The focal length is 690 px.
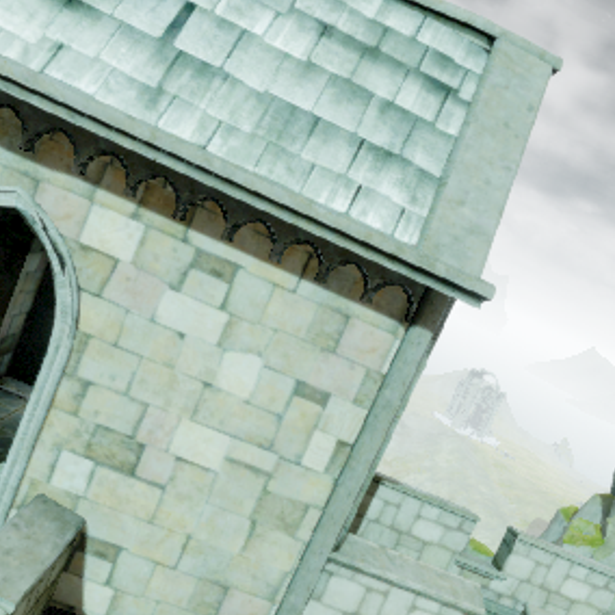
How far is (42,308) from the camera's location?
14913 millimetres

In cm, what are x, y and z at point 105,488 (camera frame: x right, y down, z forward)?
(-234, 216, 830)

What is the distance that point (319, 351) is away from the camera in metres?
8.06

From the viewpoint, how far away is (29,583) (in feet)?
22.3

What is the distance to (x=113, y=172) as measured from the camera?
7.94m

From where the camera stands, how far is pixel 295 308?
803 cm

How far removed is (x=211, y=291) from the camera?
26.4 feet

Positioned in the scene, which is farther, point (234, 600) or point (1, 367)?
point (1, 367)

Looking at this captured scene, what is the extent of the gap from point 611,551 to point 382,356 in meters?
43.2

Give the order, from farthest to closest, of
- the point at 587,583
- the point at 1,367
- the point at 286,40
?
the point at 1,367 > the point at 587,583 > the point at 286,40

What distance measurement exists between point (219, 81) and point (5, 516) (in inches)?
216

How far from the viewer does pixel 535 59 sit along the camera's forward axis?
833cm

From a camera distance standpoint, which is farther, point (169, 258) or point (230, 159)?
point (169, 258)

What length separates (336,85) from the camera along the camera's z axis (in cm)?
784

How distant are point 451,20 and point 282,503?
20.0 feet

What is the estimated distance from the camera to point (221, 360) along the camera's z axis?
26.6 feet

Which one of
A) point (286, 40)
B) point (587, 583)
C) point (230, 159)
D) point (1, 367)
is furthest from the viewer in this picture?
point (1, 367)

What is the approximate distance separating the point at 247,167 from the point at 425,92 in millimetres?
2319

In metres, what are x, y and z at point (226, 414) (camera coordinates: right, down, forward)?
(-0.92, 1.28, 8.17)

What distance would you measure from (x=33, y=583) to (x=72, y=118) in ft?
14.9

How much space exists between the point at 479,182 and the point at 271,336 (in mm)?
2908

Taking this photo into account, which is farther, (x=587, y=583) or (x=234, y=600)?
(x=587, y=583)

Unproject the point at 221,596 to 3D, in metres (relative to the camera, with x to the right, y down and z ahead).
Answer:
(-1.03, 3.58, 8.41)
